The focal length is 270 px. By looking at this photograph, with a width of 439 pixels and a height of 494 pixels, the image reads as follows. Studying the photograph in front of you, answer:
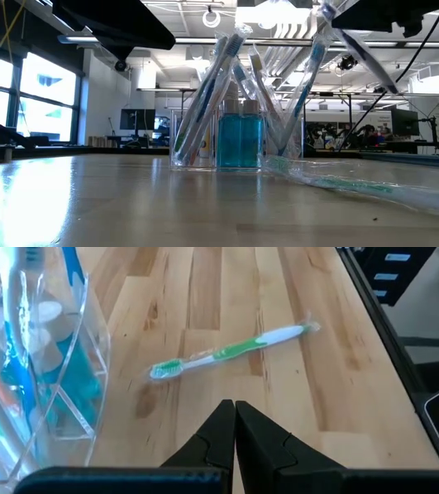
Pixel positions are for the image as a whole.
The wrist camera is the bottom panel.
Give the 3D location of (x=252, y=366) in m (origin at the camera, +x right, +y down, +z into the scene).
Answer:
(0.034, -0.004, 0.280)

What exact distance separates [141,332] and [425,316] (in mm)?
1970

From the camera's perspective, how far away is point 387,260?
550 mm

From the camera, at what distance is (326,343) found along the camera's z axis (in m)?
0.305

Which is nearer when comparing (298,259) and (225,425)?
(225,425)

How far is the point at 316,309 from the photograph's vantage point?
1.120 ft

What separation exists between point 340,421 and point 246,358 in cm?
10.8

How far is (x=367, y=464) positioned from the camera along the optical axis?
22.2 cm

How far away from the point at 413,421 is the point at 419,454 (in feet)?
0.105

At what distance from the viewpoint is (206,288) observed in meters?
0.360

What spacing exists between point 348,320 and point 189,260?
0.782 feet

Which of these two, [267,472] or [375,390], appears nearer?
[267,472]

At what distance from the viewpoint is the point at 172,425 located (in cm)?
23.5

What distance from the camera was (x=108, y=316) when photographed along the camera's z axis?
31.9 centimetres

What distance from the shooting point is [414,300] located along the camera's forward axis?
1796 millimetres

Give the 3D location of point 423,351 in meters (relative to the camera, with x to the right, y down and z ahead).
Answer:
(1.116, -0.104, 1.507)

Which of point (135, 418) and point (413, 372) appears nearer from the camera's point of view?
point (135, 418)
